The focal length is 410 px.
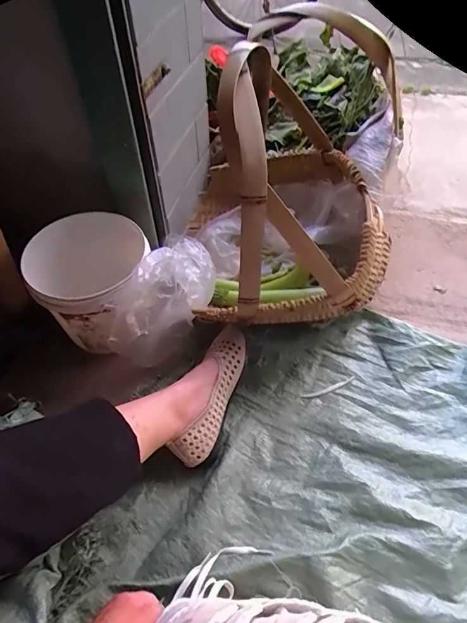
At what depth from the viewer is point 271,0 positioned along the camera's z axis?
1.928 m

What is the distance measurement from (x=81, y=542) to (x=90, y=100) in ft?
2.343

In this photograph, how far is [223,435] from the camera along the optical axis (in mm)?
654

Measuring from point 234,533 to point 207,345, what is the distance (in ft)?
0.989

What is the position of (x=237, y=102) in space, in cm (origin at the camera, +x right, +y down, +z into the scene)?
(0.5, -26.1, 51.4)

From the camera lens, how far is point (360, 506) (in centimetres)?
59.9

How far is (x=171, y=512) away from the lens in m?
0.596

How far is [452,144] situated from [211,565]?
4.413 feet

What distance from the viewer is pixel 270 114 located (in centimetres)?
100.1

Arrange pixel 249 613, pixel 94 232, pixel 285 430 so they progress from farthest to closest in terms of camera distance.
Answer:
1. pixel 94 232
2. pixel 285 430
3. pixel 249 613

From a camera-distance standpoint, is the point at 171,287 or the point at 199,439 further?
the point at 171,287

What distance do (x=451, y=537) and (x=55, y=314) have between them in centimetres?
66.0

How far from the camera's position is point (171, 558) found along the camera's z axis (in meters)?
0.555

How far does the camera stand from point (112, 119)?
840 millimetres

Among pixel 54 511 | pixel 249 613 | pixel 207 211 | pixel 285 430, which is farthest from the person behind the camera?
pixel 207 211

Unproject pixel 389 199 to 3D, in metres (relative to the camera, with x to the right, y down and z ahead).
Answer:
(0.321, -0.231, 0.846)

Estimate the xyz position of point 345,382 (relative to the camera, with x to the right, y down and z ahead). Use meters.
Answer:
(0.198, 0.126, 0.726)

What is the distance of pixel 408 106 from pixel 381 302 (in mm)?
999

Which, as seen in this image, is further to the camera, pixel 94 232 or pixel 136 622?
pixel 94 232

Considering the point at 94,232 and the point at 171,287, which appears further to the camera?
the point at 94,232

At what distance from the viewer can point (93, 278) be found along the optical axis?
0.911 m

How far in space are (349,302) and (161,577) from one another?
1.578 ft

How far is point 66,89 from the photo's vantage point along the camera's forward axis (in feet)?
2.726
